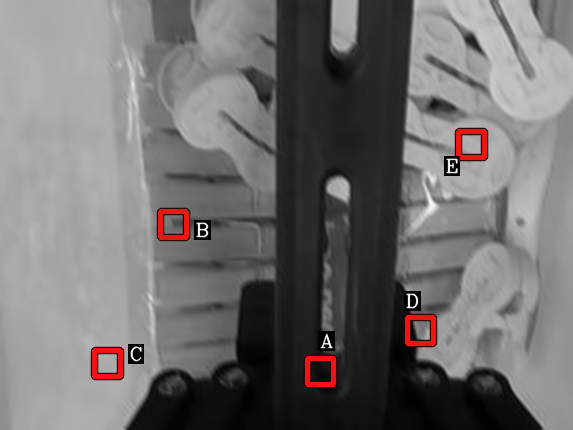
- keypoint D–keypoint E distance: 8.5 centimetres
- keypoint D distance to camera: 30.3 centimetres
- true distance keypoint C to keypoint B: 8.2 centimetres
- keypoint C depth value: 32.2 centimetres
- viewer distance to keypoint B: 27.4 centimetres
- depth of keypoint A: 14.2 centimetres
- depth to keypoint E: 24.9 centimetres
